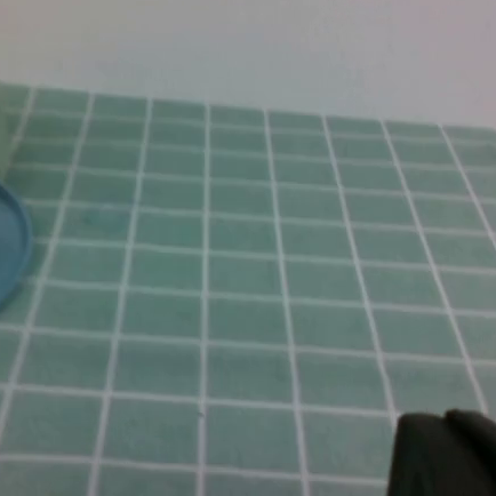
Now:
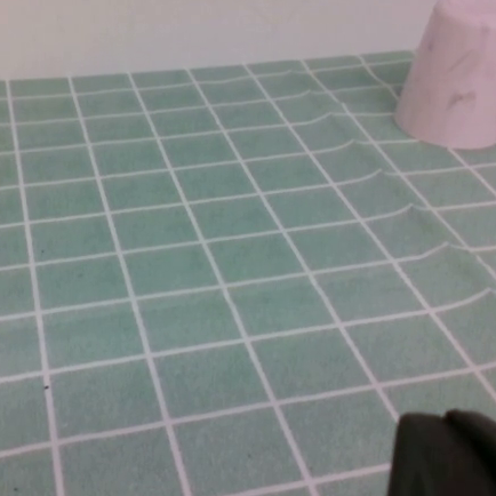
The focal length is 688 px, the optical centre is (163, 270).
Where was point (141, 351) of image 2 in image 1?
[291, 401]
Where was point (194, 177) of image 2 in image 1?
[370, 236]
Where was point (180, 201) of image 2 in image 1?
[351, 259]
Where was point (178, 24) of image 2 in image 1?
[383, 78]
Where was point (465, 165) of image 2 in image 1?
out of view
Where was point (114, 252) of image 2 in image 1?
[281, 297]
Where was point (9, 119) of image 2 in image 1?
[204, 145]
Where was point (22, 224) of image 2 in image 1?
[201, 252]
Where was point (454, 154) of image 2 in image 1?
out of view
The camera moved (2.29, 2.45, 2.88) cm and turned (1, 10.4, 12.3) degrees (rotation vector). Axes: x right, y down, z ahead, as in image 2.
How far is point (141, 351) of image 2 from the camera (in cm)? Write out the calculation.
Match in image 1: (291, 401)
Lens distortion: small
Corrected for the turn = (291, 401) rotated by (-1, -10.4, -12.3) degrees = (191, 394)
Disparity in x = 191 - 141 = 50 px
Pixels from centre = 191 - 163 = 28 px
Depth = (focal length × move right - pixels from centre × move ahead) / disparity = (688 × 2.29 - 28 × 2.88) / 50 = (1575.52 - 80.64) / 50 = 1494.88 / 50 = 29.9 cm
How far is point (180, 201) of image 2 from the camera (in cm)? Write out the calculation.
Match in image 1: (351, 259)
Lens distortion: small
Corrected for the turn = (351, 259) rotated by (-1, -10.4, -12.3) degrees = (218, 246)
Disparity in y = 246 - 201 = 45 px
Pixels from centre = 246 - 270 = -24 px
Depth = (focal length × move down - pixels from centre × move ahead) / disparity = (688 × 2.45 - (-24) × 2.88) / 45 = (1685.6 - (-69.12)) / 45 = 1754.72 / 45 = 39.0 cm
